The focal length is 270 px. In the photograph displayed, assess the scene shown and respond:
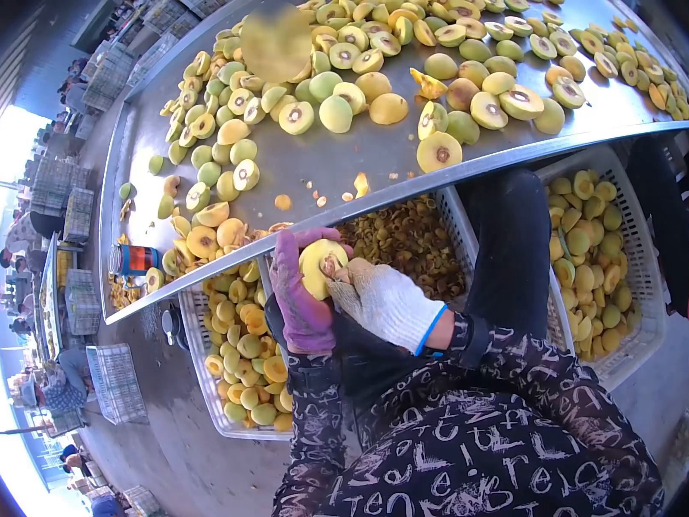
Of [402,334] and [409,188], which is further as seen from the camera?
[409,188]

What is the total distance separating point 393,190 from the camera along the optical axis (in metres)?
0.33

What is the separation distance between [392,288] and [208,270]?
1.095 feet

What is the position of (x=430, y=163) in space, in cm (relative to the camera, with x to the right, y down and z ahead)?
(11.9, -13.4, 33.8)

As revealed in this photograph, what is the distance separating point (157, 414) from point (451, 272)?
1628 millimetres

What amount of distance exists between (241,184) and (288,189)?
9.4 centimetres

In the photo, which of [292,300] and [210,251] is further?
[210,251]

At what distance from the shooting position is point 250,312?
64.7 cm

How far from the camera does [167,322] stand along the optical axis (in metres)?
0.68

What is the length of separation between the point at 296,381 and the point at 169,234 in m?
0.52

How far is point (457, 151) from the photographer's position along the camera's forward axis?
32.4 centimetres

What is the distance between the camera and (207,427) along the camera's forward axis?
0.92 meters

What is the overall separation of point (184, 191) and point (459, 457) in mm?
701

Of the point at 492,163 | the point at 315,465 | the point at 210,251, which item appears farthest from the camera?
the point at 210,251

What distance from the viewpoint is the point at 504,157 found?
0.926 feet

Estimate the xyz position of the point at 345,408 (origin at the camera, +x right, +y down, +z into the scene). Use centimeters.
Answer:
(0.1, 20.7, 32.3)

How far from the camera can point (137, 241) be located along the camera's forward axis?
59.5cm

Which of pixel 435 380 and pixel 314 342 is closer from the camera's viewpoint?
pixel 314 342

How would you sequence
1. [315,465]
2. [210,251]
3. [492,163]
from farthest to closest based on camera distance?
[210,251]
[492,163]
[315,465]

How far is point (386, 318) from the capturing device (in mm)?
252

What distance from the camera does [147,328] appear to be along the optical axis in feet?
3.52

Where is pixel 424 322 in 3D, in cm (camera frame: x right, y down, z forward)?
(7.7, 6.1, 24.0)

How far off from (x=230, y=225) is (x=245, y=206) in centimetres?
5.4
